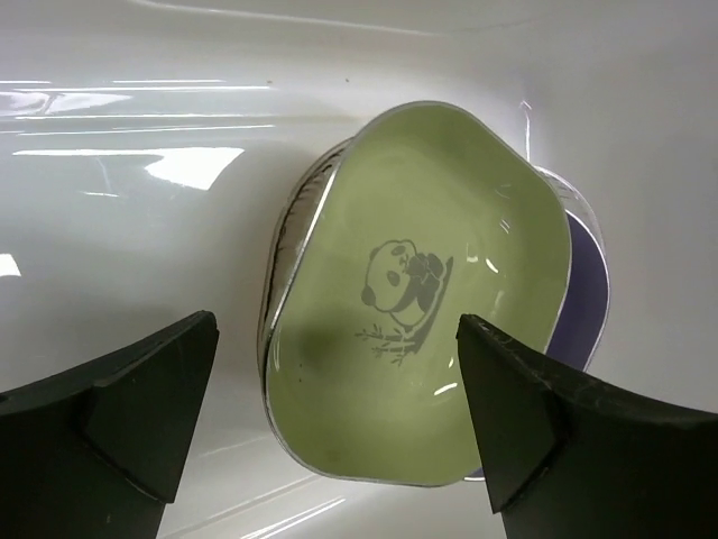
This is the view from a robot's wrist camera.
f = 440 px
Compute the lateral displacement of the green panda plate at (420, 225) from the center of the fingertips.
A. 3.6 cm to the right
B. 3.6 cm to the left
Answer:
A
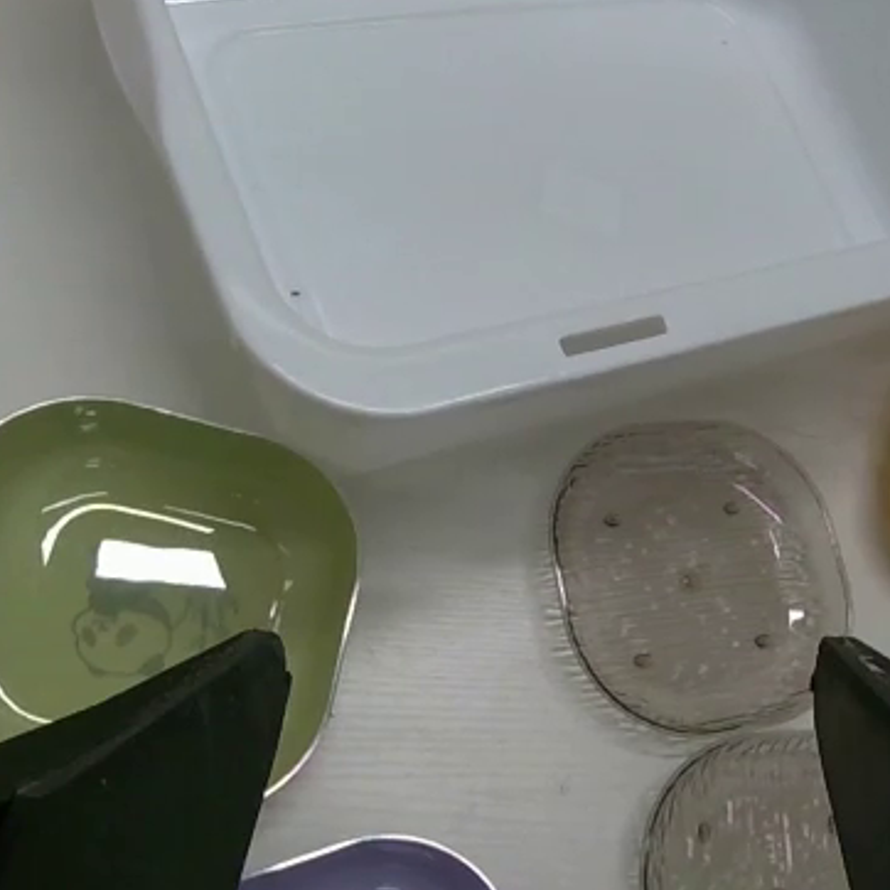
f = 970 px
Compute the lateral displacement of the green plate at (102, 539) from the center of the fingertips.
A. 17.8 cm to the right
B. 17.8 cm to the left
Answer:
B
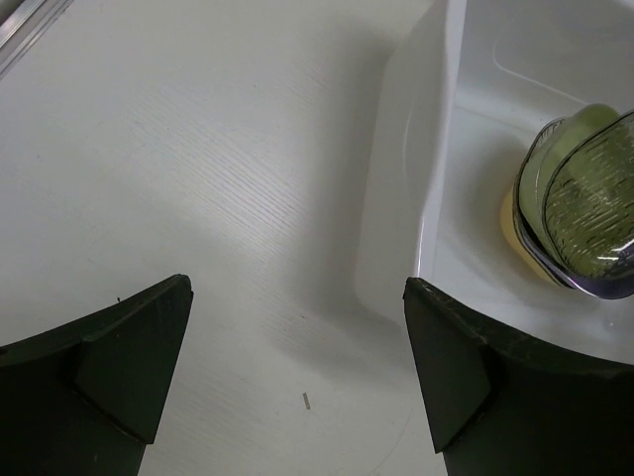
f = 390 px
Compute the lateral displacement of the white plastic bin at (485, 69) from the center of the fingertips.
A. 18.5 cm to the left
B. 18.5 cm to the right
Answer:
B
